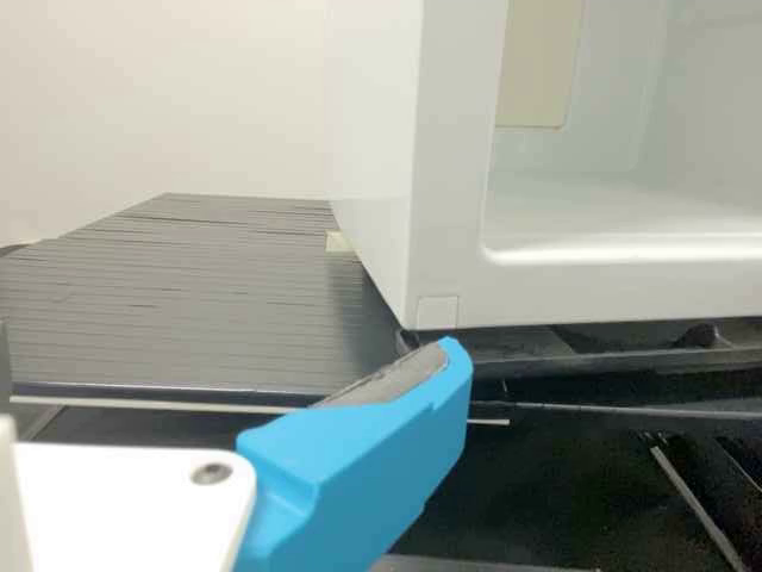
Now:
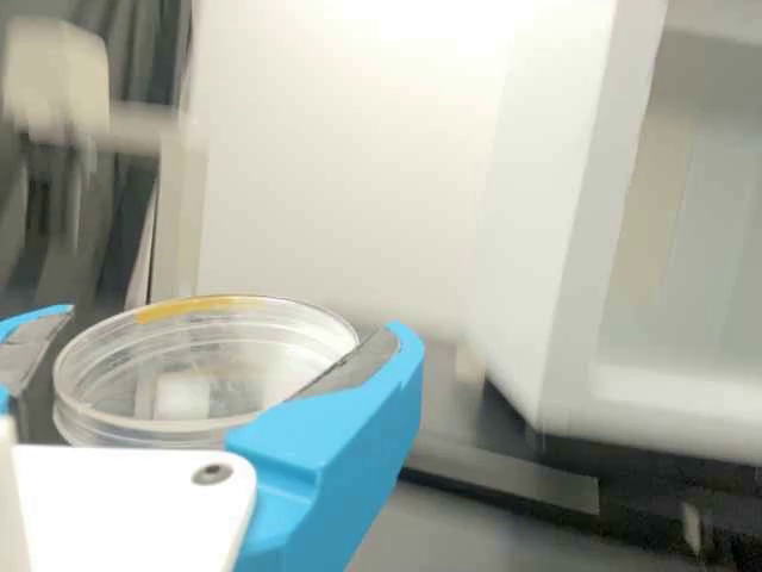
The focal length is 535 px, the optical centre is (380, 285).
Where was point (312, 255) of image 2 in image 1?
[127, 111]
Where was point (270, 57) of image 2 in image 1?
out of view
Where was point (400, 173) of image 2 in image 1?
out of view
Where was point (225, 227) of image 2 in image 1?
out of view
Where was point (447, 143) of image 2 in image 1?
out of view
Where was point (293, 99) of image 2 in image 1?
out of view
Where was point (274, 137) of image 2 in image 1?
out of view
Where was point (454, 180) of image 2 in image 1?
out of view
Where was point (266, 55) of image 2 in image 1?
out of view
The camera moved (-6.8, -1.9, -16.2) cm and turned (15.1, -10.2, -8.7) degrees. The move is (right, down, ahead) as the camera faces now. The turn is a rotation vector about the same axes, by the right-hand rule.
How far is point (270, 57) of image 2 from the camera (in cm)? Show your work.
Match in image 1: out of view, so can't triangulate
Estimated depth ≈ 113.7 cm
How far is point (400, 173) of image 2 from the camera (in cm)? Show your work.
Match in image 1: out of view, so can't triangulate
Estimated depth ≈ 108.7 cm
